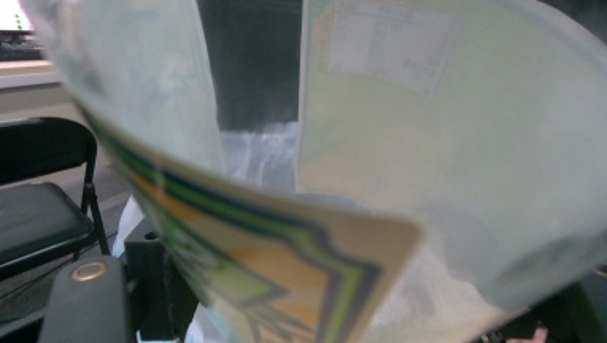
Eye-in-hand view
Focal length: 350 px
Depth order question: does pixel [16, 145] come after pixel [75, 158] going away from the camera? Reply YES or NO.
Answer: NO.
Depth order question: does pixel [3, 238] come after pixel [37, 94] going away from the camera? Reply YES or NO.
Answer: NO.
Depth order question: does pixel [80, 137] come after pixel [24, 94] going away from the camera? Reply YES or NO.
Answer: NO.
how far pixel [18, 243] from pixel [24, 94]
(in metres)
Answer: 0.693 m.
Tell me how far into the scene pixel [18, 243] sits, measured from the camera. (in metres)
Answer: 0.829 m.
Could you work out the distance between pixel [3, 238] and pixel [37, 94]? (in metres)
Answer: 0.684 m.
